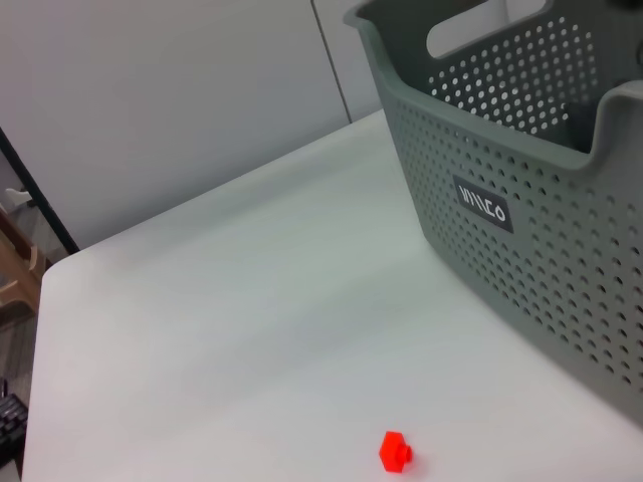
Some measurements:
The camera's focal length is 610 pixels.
> The point at column 336, row 24 — depth (centimetres)? A rough figure will do.
Estimated at 76 centimetres.
> the depth at the point at column 78, row 458 (centimetres)? A rough figure will do.
Somewhere near 44 centimetres.
> How much is the distance from the point at column 522, row 280 to the point at column 141, row 103 (centimetres)? A rough figure will do.
Around 55 centimetres, point to point.
> What's the 3D distance the point at column 78, row 458 to the point at column 336, row 24 (centimetres)? A rough figure will do.
~56 centimetres
